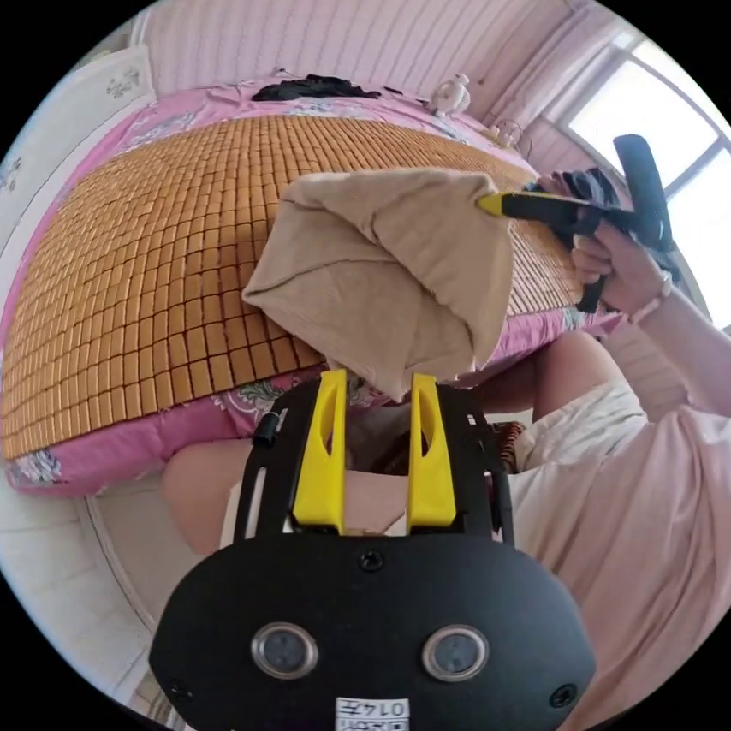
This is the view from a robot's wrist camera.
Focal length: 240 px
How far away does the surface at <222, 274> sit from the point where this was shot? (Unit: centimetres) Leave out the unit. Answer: 32.3
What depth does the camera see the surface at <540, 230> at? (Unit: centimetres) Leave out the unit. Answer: 67.9
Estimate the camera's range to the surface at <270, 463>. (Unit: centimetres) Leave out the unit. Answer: 7.4
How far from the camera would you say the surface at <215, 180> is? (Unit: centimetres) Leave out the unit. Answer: 39.1
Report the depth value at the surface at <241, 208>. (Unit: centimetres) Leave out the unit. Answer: 37.3
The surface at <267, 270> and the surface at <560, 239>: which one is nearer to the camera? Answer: surface at <267, 270>
